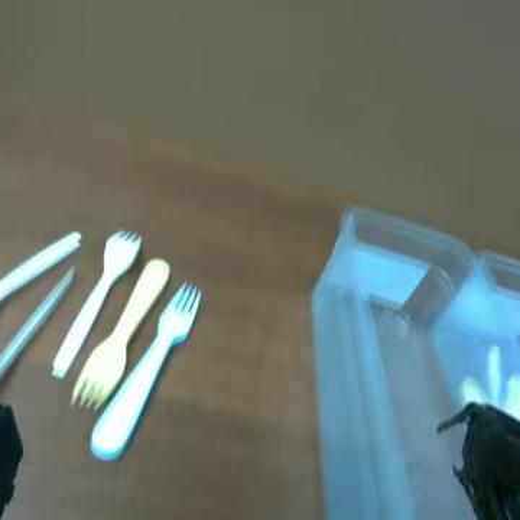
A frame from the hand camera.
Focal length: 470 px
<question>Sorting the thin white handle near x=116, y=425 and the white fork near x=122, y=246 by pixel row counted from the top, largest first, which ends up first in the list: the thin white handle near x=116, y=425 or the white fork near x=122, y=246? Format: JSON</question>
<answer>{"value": "the thin white handle"}</answer>
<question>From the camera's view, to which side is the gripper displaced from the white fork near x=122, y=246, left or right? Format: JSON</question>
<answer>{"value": "right"}</answer>
